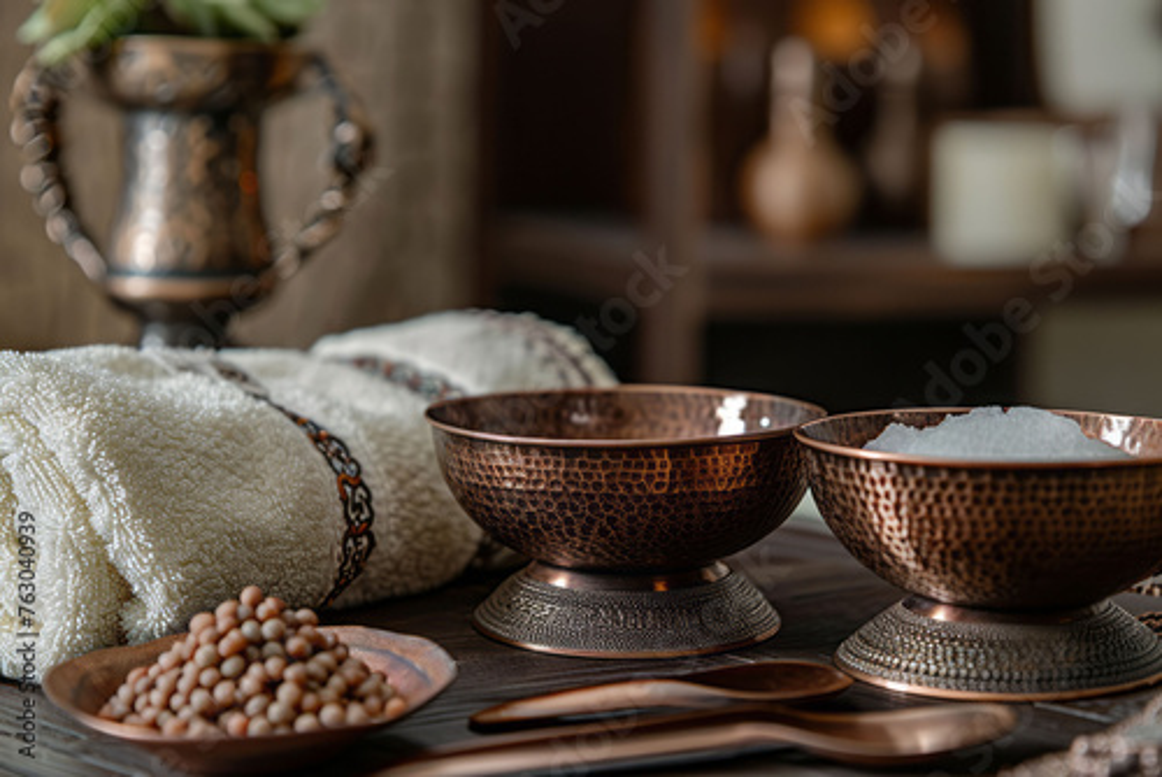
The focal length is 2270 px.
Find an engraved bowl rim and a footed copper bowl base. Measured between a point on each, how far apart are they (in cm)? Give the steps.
Engraved bowl rim: at (610, 440), depth ≈ 72.8 cm
Footed copper bowl base: at (626, 612), depth ≈ 74.8 cm
Gap across the image ≈ 5.7 cm
Depth gap = 74.8 - 72.8 = 2.0 cm
Straight-line distance = √(gap across the image² + depth gap²) = √(5.7² + 2.0²) = 6.0 cm
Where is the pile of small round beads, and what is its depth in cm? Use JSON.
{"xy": [252, 678], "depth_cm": 66.0}
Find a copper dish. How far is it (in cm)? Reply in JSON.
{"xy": [623, 512], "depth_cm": 73.1}
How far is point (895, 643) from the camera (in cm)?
71.4
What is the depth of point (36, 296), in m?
1.464
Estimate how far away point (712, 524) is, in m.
0.742
